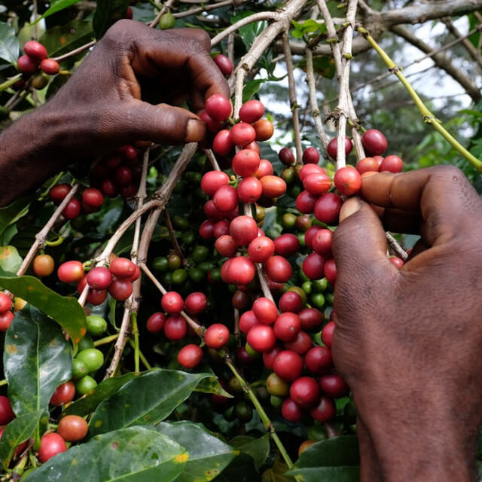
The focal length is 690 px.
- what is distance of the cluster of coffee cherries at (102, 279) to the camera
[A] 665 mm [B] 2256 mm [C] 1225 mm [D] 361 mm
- [D]
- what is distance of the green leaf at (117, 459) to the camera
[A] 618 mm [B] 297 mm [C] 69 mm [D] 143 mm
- [B]
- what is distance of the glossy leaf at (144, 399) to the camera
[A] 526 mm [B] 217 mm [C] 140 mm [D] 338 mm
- [D]
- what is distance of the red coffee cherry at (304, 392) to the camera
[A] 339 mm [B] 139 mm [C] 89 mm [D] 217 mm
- [A]
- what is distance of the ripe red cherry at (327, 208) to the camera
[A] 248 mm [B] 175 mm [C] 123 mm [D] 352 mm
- [D]
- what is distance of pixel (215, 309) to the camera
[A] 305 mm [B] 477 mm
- [B]
